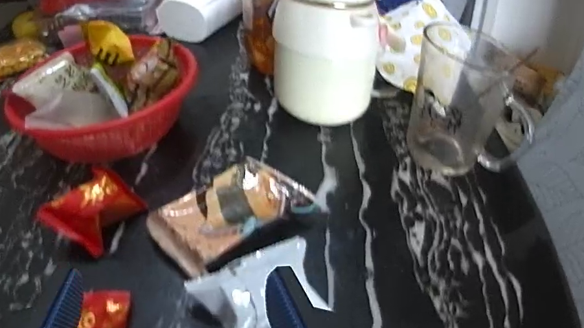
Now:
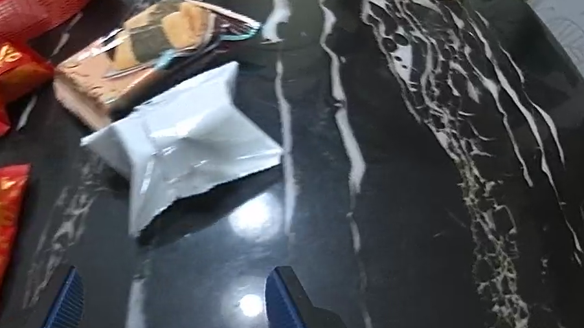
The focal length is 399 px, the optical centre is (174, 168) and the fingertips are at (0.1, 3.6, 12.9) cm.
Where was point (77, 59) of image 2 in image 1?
[177, 211]
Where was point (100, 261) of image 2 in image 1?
out of view
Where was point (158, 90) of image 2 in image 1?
[242, 251]
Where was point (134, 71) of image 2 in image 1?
[224, 232]
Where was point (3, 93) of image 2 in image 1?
[102, 221]
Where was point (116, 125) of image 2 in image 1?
[217, 281]
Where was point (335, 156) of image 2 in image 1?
[362, 313]
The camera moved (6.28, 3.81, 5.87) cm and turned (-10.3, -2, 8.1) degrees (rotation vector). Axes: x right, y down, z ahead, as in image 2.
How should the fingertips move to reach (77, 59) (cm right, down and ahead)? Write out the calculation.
Same point in image 1: (177, 211)
Lens distortion: small
With the camera's turn undone = (177, 211) rotated by (10.3, 2, -8.1) degrees = (192, 137)
Parallax in x = 192 - 77 = 115 px
Pixels from centre = 192 - 174 = 18 px
Depth = (focal length · move right - pixels from centre · move ahead) / parallax = (399 · 6.28 - 18 · 5.87) / 115 = (2505.72 - 105.66) / 115 = 2400.06 / 115 = 20.9 cm
Right of the camera ≈ -5.4 cm
Down from the camera ≈ -6.0 cm
From the fingertips = (right, down, depth) - fingertips = (-5.4, -6.0, 20.9) - (0.1, 3.6, 12.9) = (-5.5, -9.6, 8.0) cm
Between the fingers? no
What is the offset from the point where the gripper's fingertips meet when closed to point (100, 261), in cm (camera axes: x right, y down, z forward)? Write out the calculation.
Same point in image 1: out of view, so can't triangulate
Depth by eye ≈ 15.8 cm
Right of the camera = (x - centre x) · depth / focal length = (100 - 174) · 15.8 / 399 = -2.9 cm
Down from the camera = (y - centre y) · depth / focal length = (261 - 168) · 15.8 / 399 = 3.7 cm
From the fingertips = (right, down, depth) - fingertips = (-2.9, 3.7, 15.8) - (0.1, 3.6, 12.9) = (-3.0, 0.1, 2.9) cm
Between the fingers? no
